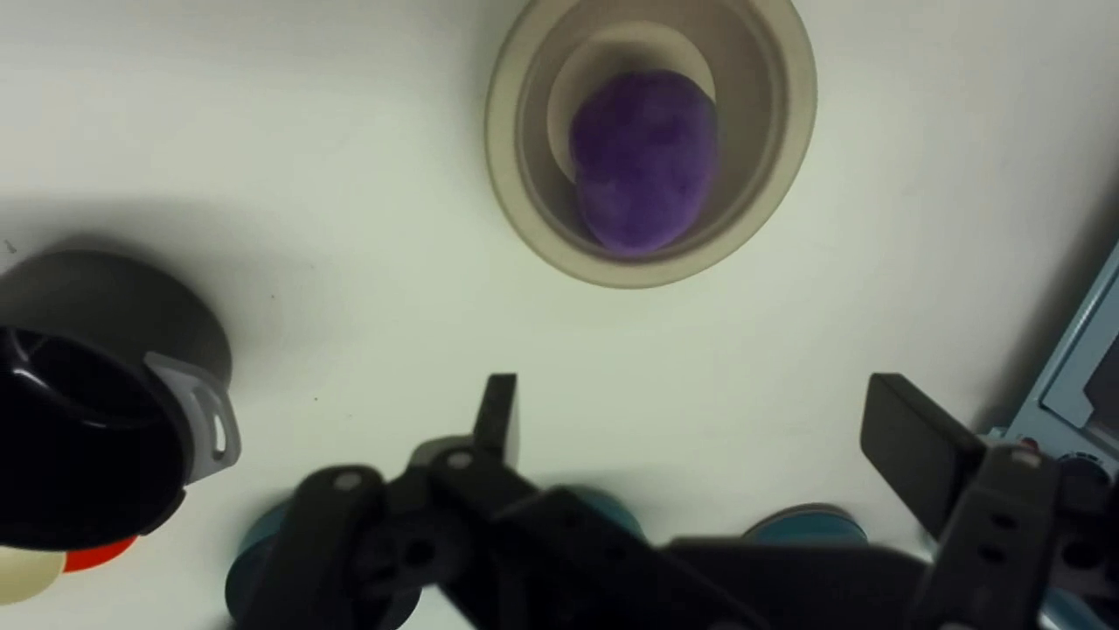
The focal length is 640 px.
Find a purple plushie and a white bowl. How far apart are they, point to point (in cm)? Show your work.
Purple plushie: at (646, 163), depth ~ 26.9 cm
White bowl: at (503, 148), depth ~ 28.2 cm
Gap in the image plane ~ 6.2 cm
Depth gap = 28.2 - 26.9 = 1.3 cm
Total distance = sqrt(gap in the image plane**2 + depth gap**2) = sqrt(6.2**2 + 1.3**2) = 6.3 cm
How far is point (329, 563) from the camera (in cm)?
8.9
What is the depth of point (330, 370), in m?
0.35
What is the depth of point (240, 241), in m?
0.31
